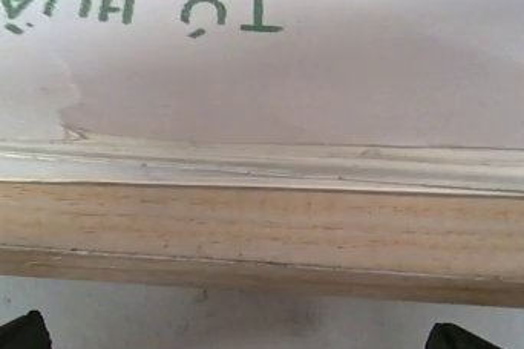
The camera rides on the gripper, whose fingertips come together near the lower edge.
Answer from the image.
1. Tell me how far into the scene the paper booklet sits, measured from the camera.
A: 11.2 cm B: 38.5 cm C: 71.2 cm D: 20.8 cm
A
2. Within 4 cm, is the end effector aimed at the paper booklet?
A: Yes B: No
B
